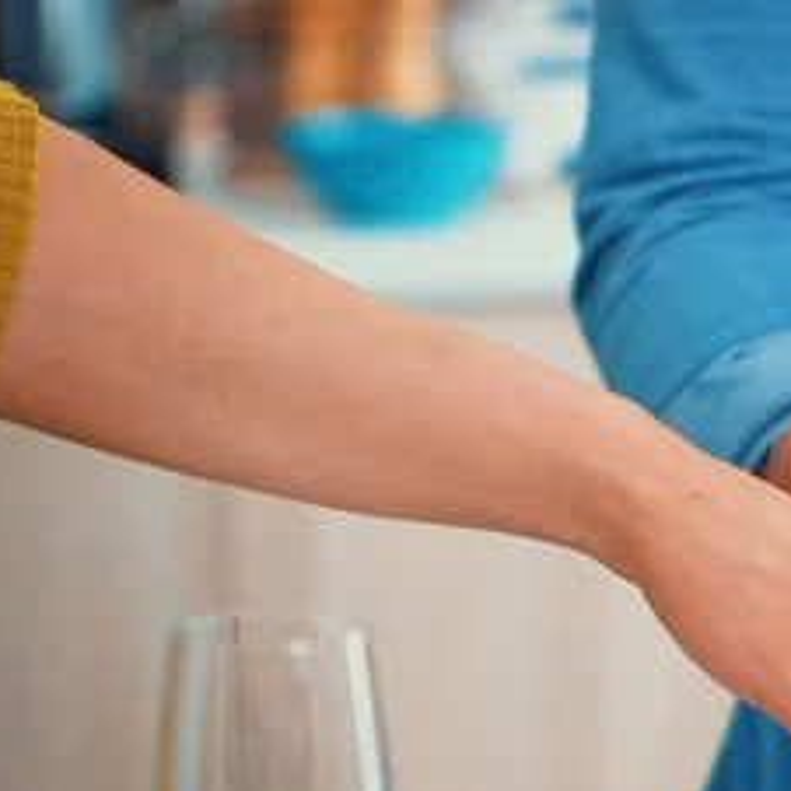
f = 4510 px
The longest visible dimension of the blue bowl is 0.16 meters.
